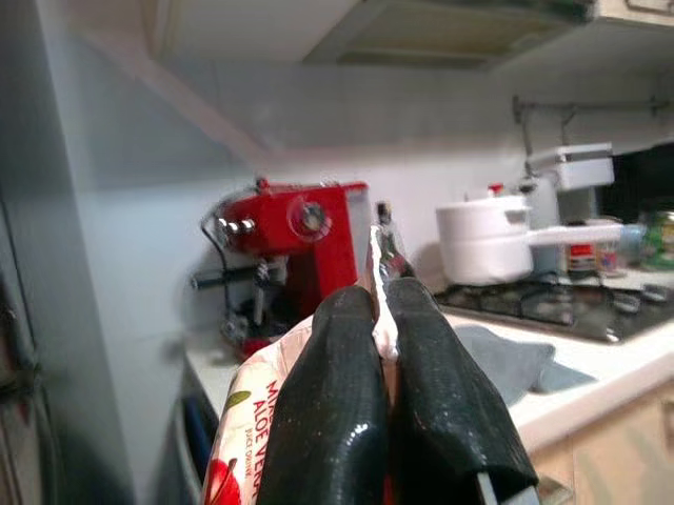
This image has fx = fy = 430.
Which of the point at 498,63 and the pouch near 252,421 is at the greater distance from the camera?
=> point at 498,63
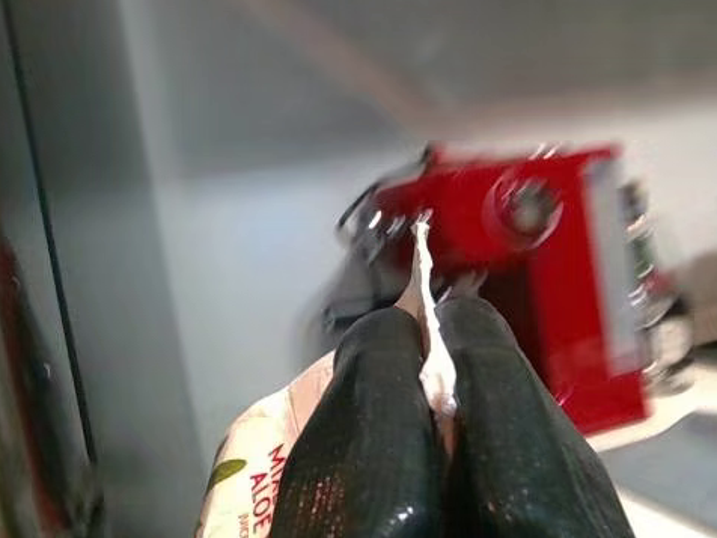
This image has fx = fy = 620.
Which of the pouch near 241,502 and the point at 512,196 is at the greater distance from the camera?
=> point at 512,196
